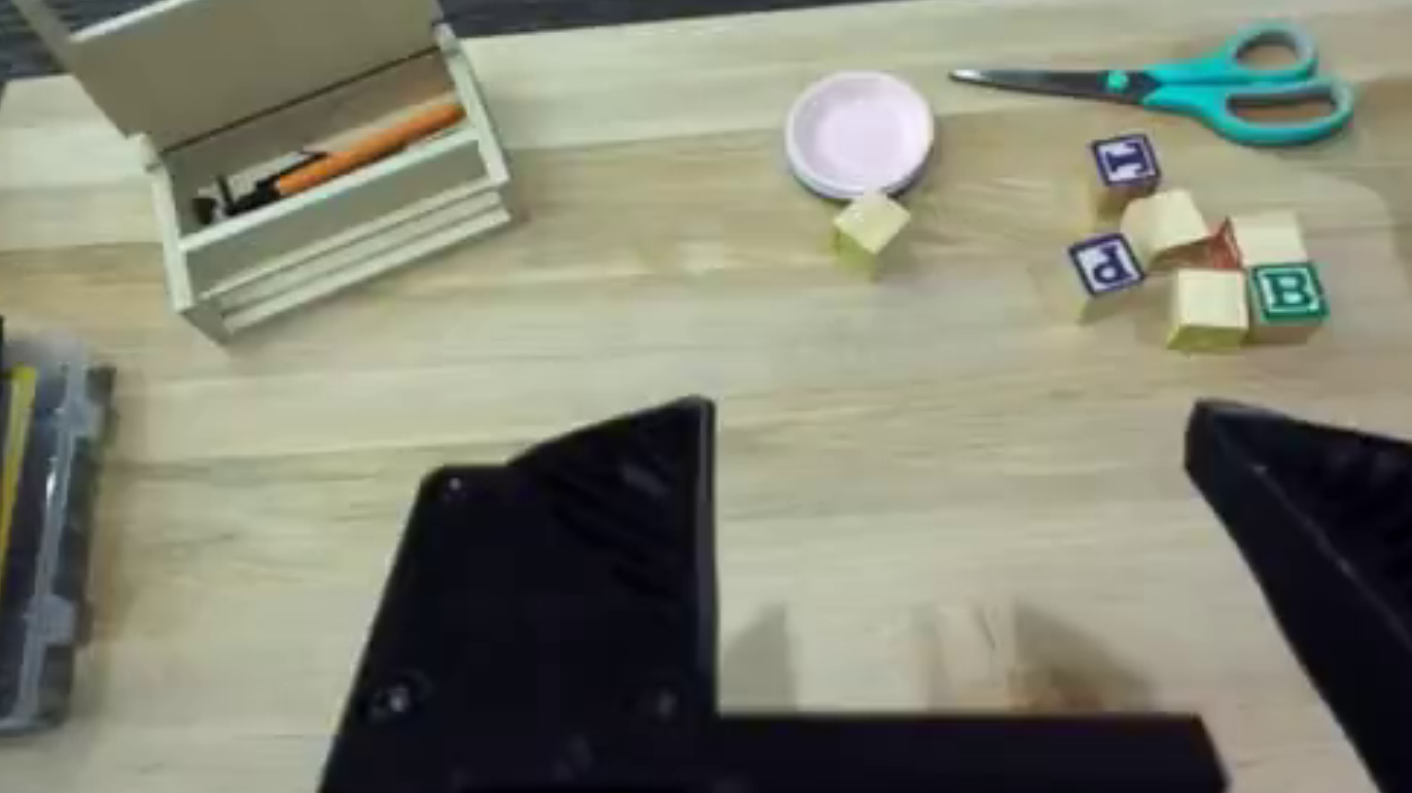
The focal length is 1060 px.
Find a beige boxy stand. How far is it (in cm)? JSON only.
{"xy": [272, 62], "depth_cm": 58.8}
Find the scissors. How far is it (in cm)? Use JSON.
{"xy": [1200, 88], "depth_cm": 58.2}
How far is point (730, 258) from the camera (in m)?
0.582
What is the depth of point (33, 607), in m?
0.506
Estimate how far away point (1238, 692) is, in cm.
45.7
